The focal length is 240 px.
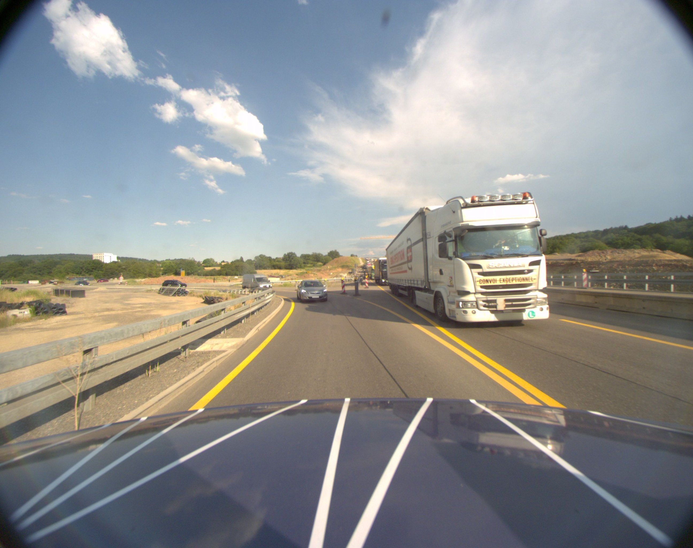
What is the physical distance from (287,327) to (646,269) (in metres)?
32.6

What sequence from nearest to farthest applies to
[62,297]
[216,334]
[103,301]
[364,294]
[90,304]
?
[216,334], [364,294], [90,304], [103,301], [62,297]

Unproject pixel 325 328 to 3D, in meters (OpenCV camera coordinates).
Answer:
(-0.73, 1.68, 7.93)

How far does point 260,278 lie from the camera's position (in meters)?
36.3

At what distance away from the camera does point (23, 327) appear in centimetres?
1593

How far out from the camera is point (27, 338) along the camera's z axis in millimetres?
11578

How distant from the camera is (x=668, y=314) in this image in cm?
693

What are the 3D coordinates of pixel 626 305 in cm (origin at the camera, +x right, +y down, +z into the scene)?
(919, 96, 803)

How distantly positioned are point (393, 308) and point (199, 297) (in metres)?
32.3

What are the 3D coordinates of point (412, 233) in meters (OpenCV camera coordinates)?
(2.86, -1.89, 10.76)

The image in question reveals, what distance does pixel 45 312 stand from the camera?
1984cm

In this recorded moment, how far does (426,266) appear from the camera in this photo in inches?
353

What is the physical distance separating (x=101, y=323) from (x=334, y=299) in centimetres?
1505

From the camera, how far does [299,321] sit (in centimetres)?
941

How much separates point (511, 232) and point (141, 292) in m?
52.2

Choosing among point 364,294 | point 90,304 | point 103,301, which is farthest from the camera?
point 103,301

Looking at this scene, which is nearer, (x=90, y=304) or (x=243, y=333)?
(x=243, y=333)

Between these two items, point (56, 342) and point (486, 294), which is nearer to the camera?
point (486, 294)

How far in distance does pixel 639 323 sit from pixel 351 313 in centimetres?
911

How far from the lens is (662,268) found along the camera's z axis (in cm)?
2113

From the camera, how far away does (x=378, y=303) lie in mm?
14275

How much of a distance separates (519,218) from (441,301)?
309 centimetres

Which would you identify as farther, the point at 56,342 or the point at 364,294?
the point at 364,294
